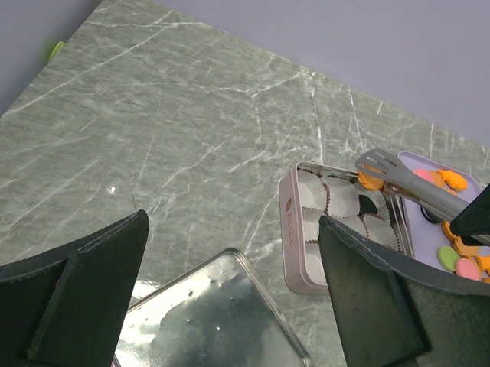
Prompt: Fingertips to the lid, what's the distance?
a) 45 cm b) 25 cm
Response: b

